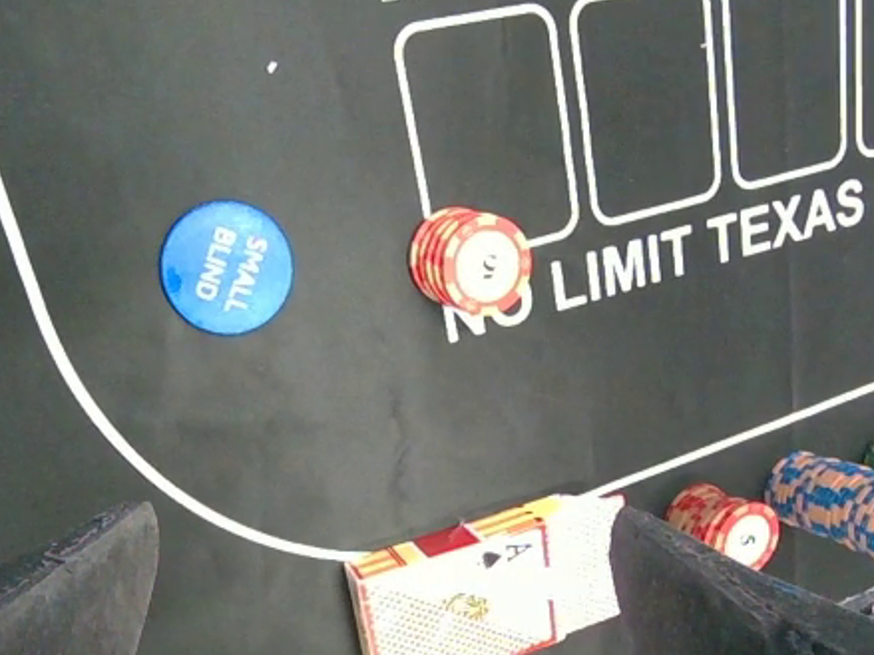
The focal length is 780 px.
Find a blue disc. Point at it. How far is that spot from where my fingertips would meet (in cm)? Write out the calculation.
Where the fingertips would meet: pixel (381, 525), depth: about 14.9 cm
Blue disc: pixel (227, 269), depth: about 29.1 cm
Forward = object depth - fingertip depth = 29.1 - 14.9 = 14.2 cm
Right of the fingertips: about -5.9 cm
Down from the fingertips: about -7.8 cm
Distance = sqrt(forward^2 + right^2 + down^2) = sqrt(14.2^2 + (-5.9)^2 + (-7.8)^2) = 17.2 cm
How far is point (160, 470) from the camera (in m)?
0.306
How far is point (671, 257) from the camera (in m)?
0.365
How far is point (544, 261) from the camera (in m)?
0.342
